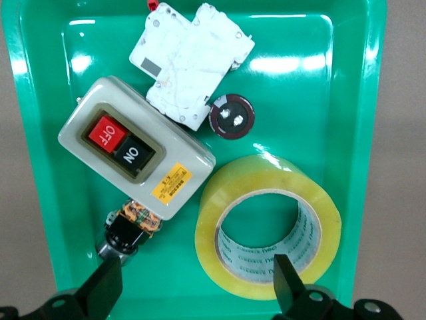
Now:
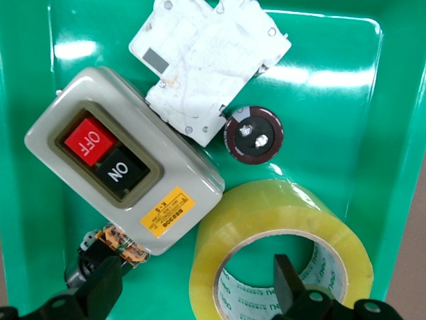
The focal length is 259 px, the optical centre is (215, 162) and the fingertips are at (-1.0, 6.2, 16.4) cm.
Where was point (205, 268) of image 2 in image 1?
[206, 227]
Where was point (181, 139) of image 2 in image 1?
[177, 126]
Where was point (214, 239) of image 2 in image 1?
[210, 203]
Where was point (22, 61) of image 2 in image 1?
[47, 79]
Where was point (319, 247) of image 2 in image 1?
[301, 207]
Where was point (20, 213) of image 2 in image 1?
[57, 200]
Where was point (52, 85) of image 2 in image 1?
[70, 95]
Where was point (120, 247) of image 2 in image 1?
[137, 219]
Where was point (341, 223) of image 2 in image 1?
[310, 180]
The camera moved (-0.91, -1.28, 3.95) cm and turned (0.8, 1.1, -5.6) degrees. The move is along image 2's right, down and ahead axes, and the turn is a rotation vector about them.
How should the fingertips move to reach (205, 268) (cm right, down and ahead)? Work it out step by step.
Match in image 1: (206, 227)
Lens distortion: small
Without the rotation = (206, 227) rotated by (-0.8, -1.1, 5.6) degrees = (194, 229)
Disparity in y = 229 - 268 = -39 px
Pixels from centre = 229 - 162 = 67 px
Depth = (focal length * move down - pixels from centre * move ahead) / disparity = (259 * (-1.28) - 67 * 3.95) / (-39) = (-331.52 - 264.65) / (-39) = -596.17 / (-39) = 15.3 cm
Right of the camera = (x - centre x) * depth / focal length = (205 - 215) * 15.3 / 259 = -0.6 cm
Down from the camera = (y - centre y) * depth / focal length = (268 - 162) * 15.3 / 259 = 6.3 cm
Offset = (right, down, depth) - fingertips = (-0.6, 6.3, 15.3) - (-1.0, 6.2, 16.4) = (0.4, 0.1, -1.1) cm
Is that point where the fingertips would close? yes
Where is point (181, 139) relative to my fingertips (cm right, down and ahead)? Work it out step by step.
Match in image 1: (177, 126)
Lens distortion: small, but the point shifts too little to triangulate reliably
Depth ~ 14.9 cm
Right of the camera = (x - centre x) * depth / focal length = (181 - 215) * 14.9 / 259 = -2.0 cm
Down from the camera = (y - centre y) * depth / focal length = (139 - 162) * 14.9 / 259 = -1.3 cm
Offset = (right, down, depth) - fingertips = (-2.0, -1.3, 14.9) - (-1.0, 6.2, 16.4) = (-1.0, -7.5, -1.5) cm
Is that point where the fingertips would close? no
